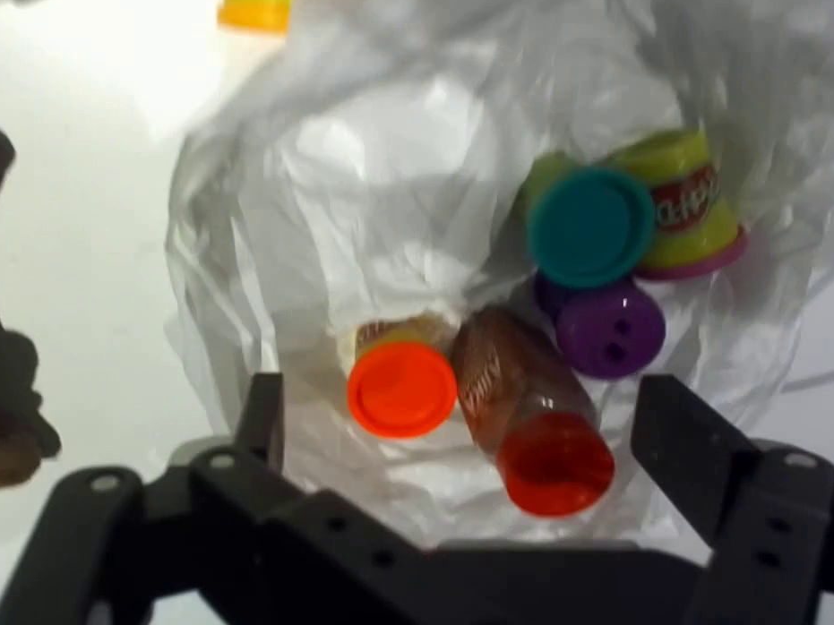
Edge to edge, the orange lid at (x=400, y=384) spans two inches.
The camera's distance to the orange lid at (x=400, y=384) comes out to twelve inches.
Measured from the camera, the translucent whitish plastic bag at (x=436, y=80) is eleven inches away.
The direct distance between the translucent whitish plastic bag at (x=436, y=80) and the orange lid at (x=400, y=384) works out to five inches.
